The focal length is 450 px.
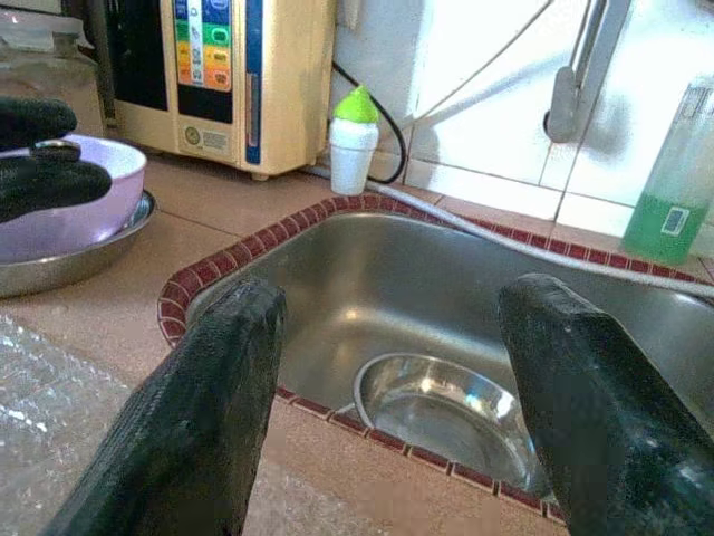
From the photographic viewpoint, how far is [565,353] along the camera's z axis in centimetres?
7.3

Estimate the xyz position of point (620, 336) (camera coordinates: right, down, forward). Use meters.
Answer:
(0.042, 0.012, 0.071)

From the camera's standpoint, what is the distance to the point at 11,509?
0.501 feet

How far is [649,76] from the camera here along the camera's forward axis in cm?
45.3

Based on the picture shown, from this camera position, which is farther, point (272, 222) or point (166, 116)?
point (166, 116)

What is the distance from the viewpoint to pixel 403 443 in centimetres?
20.2

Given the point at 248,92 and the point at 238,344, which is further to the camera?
the point at 248,92

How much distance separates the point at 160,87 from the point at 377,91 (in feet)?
0.83

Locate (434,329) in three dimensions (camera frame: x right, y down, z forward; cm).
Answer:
(9.0, 8.0, 52.1)

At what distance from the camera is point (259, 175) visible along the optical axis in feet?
1.67

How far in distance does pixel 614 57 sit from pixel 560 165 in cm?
11.8

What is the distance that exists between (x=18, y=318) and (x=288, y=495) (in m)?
0.19

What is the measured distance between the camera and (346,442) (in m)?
0.20

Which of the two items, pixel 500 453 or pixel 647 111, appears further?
pixel 647 111

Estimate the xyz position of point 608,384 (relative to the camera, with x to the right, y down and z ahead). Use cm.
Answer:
(3.6, 1.8, 6.3)

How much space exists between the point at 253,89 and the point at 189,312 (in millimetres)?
254

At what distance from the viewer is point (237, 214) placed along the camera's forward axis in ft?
1.39

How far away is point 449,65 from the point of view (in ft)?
1.71

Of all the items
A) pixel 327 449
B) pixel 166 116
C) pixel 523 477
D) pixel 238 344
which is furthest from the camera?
pixel 166 116

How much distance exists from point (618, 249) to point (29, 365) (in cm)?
51.3

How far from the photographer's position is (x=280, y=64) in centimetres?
43.8

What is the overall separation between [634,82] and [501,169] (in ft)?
0.51

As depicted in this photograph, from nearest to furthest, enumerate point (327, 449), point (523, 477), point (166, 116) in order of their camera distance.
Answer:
point (327, 449) < point (523, 477) < point (166, 116)
